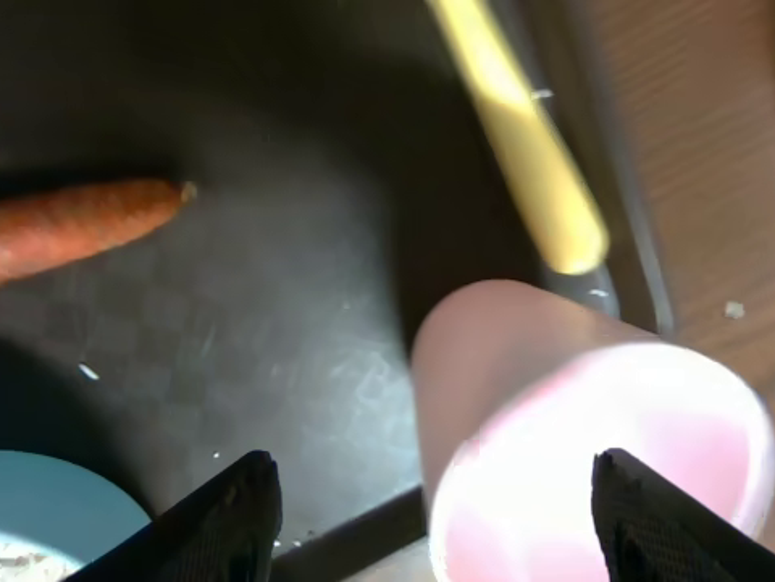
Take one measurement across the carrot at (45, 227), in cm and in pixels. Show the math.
Physical size ≈ 1.9 cm
Edge pixels: (35, 197), (58, 266)
Size in pixels = sqrt((58 - 35)^2 + (266 - 197)^2) = 73 px
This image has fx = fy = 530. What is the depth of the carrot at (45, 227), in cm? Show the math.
Distance = focal length * physical size / size in pixels = 530 * 1.9 / 73 = 13.8 cm
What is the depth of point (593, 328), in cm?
11.8
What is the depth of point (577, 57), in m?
0.166
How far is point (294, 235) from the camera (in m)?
0.164
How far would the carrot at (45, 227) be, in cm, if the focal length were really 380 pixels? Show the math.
Distance = focal length * physical size / size in pixels = 380 * 1.9 / 73 = 9.9 cm
